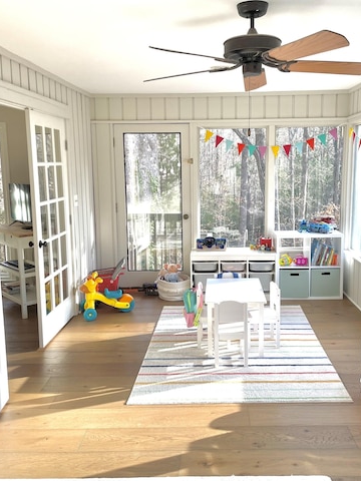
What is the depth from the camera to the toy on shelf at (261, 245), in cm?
592.2
